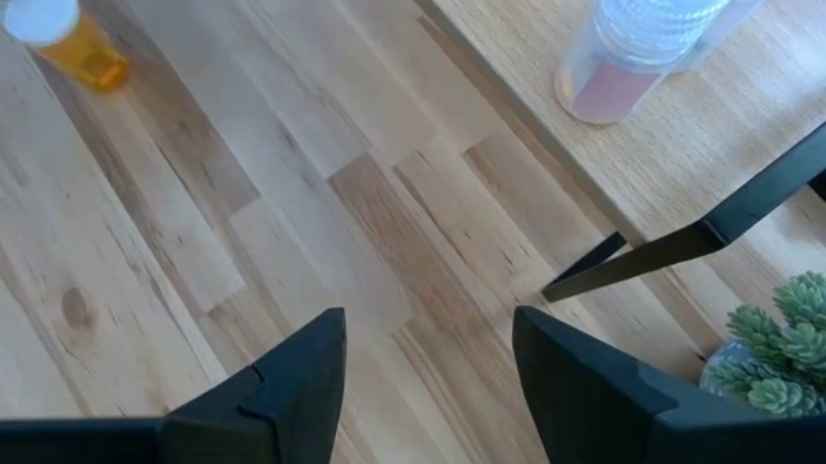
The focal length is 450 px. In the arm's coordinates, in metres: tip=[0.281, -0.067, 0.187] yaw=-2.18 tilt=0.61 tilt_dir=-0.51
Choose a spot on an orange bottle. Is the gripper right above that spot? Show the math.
Orange bottle: at (47, 22)
Spot straight below the gripper: (429, 347)
Gap right in the image ≈ -0.245 m
Gap up in the image ≈ 0.202 m
Image right, in the arm's axes = (cos(yaw), sin(yaw)) = (cos(-2.18), sin(-2.18)) = (-0.572, -0.820)
Image up, in the arm's axes = (-sin(yaw), cos(yaw)) = (0.820, -0.572)
Move = gap right × image right + gap up × image up = -0.245 × (-0.572, -0.820) + 0.202 × (0.820, -0.572) = (0.306, 0.085) m
Goal = tip + move = (0.281, -0.067) + (0.306, 0.085) = (0.587, 0.018) m
Length of the move = √(0.306² + 0.085²) = 0.318 m
Lined up (within 0.02 m)? 0.318 ≥ 0.02, so no
